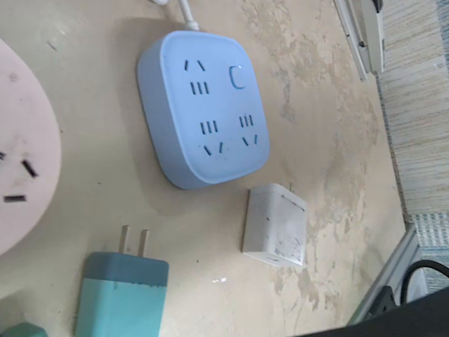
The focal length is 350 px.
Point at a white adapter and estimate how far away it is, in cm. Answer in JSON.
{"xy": [276, 208], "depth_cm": 28.5}
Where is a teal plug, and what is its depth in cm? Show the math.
Position in the image: (124, 282)
Opposite edges: (82, 283), (165, 295)
Apparent span = sqrt((165 - 82)^2 + (295 - 283)^2) = 84 px
True span ≈ 4.4 cm
Depth = focal length * true span / apparent span = 350 * 4.4 / 84 = 18.3 cm
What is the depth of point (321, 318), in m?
0.381
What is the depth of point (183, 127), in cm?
22.0
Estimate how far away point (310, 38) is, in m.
0.433
